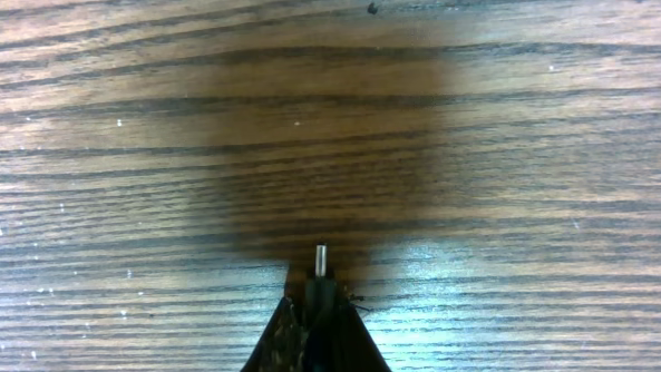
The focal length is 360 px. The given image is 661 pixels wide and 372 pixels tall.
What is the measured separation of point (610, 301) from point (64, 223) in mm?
142

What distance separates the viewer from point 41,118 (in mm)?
83

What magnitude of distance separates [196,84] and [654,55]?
0.094 metres

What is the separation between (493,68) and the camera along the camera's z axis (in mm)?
74

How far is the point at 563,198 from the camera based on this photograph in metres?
0.083

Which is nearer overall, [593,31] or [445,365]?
[593,31]

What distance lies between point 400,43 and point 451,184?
0.033 m

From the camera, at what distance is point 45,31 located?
0.248ft

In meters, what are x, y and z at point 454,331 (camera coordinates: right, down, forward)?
(0.033, 0.039, 0.098)

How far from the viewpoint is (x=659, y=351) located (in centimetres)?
9.7

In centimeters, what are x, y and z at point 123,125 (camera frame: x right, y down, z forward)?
(-4.8, -1.4, 8.2)

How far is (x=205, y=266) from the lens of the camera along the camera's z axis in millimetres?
94

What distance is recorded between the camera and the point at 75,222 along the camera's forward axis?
92 millimetres

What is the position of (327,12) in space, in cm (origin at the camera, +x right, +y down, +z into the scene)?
(-0.1, -3.5, 7.2)

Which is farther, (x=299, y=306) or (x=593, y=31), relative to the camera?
(x=299, y=306)

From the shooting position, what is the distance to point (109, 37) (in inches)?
2.97

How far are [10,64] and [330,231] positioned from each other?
8.1 cm

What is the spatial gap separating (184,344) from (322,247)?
0.174 feet

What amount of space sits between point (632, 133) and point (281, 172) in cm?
7.7

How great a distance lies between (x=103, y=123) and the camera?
0.082 m
